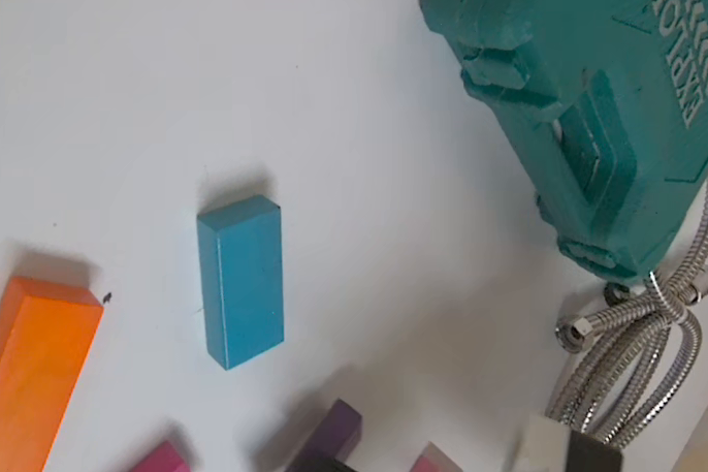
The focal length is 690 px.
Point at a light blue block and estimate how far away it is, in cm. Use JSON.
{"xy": [239, 233], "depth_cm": 25.6}
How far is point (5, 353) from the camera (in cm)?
21.2
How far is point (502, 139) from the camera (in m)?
0.367
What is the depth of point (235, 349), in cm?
27.3
